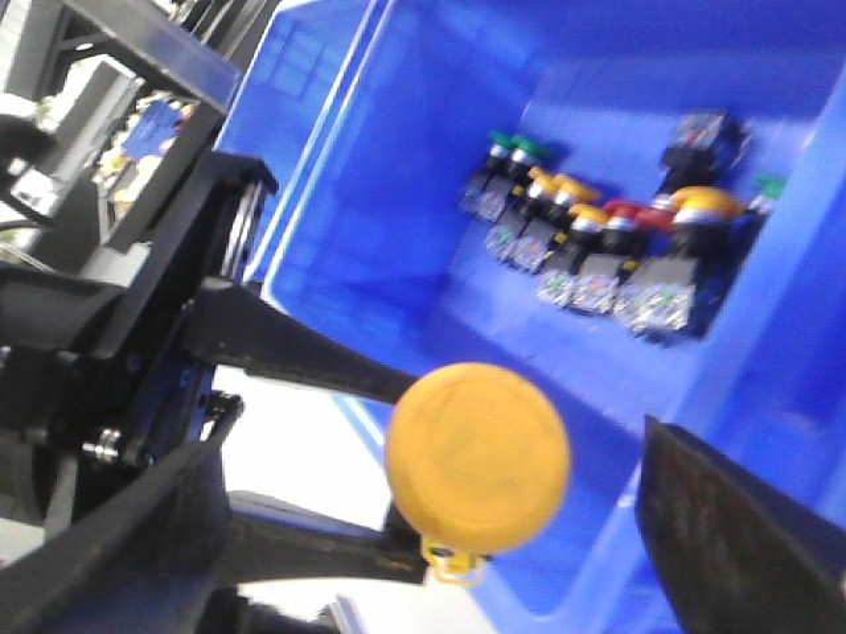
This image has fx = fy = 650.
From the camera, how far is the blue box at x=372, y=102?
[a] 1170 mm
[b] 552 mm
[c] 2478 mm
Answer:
[b]
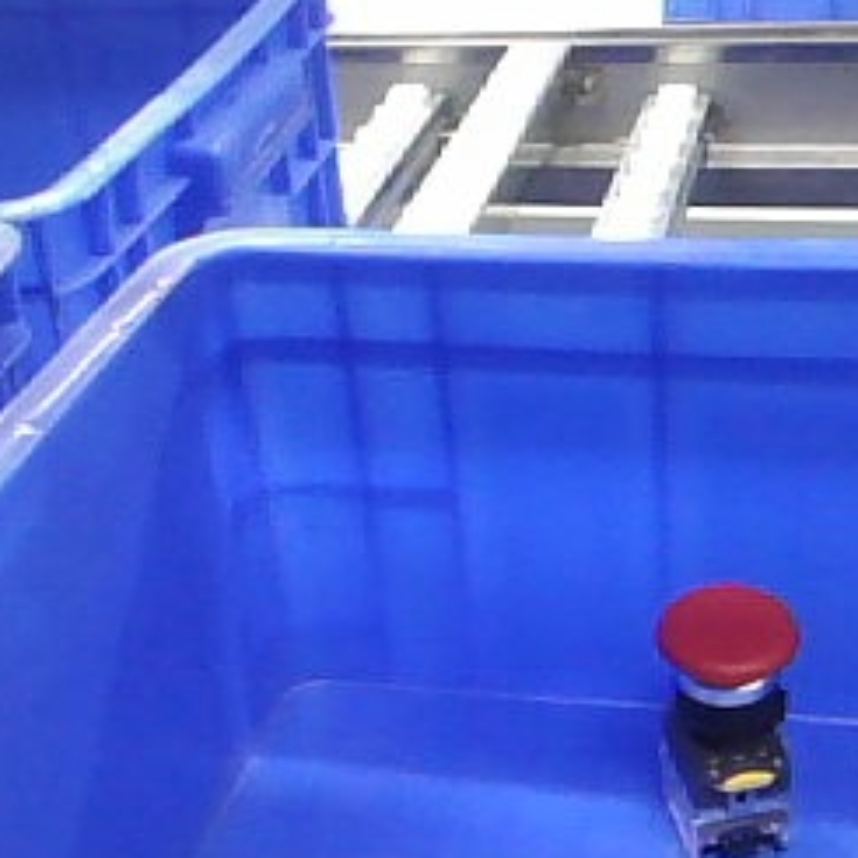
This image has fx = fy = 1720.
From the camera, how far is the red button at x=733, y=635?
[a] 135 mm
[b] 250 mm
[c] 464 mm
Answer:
[c]
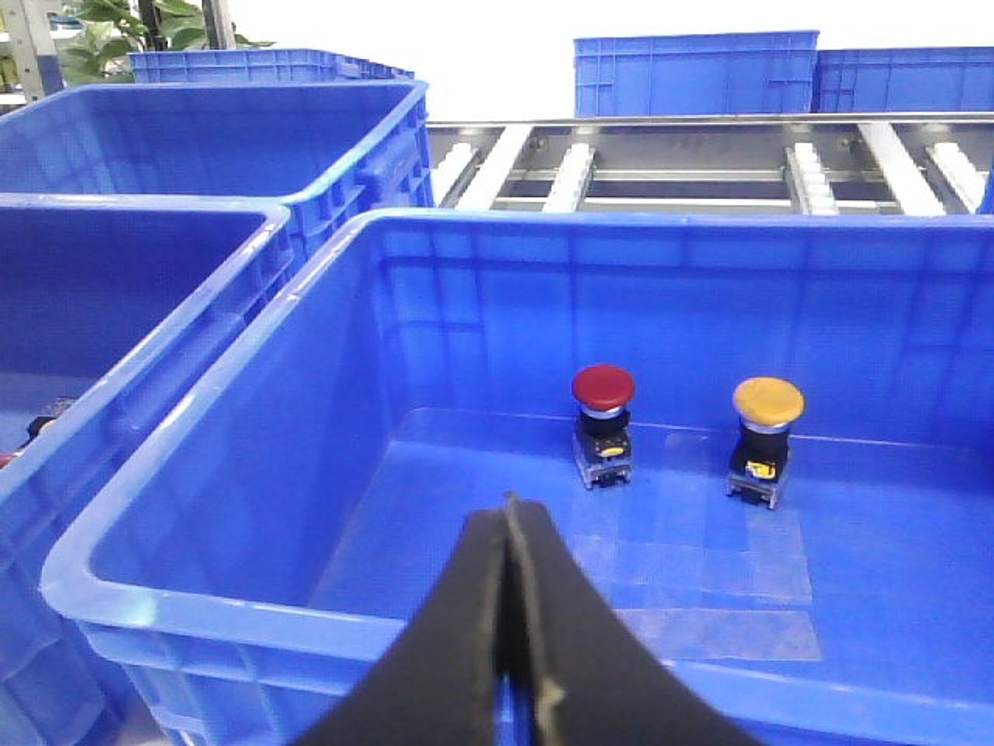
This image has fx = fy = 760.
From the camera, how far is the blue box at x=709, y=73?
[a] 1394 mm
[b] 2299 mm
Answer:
[a]
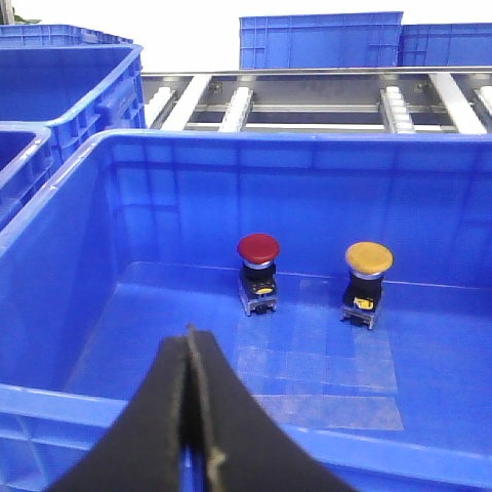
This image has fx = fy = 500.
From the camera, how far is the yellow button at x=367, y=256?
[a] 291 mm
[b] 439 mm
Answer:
[b]
